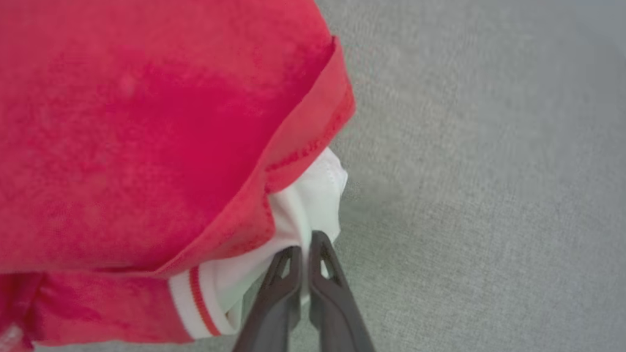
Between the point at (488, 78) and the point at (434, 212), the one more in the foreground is the point at (434, 212).
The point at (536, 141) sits 21 cm from the camera.
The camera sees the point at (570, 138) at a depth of 23 cm.
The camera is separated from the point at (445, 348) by 17 cm.
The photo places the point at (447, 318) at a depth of 17 cm.
